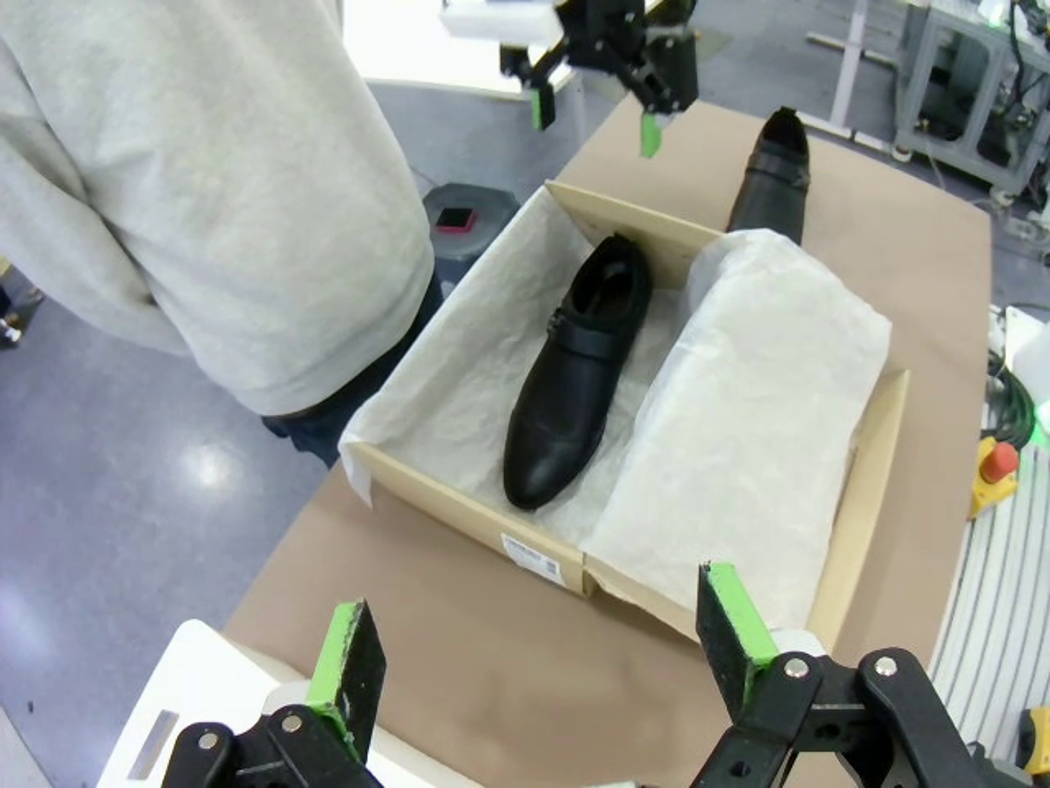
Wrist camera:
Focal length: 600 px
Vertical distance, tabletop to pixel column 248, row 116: 10.7 inches
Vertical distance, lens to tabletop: 20.2 inches
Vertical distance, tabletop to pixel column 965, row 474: 0.0 inches
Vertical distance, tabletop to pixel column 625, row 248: 3.2 inches
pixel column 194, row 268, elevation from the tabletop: 7.0 inches
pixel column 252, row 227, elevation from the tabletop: 7.1 inches
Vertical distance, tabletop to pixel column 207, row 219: 8.6 inches
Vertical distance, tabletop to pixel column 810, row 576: 1.0 inches
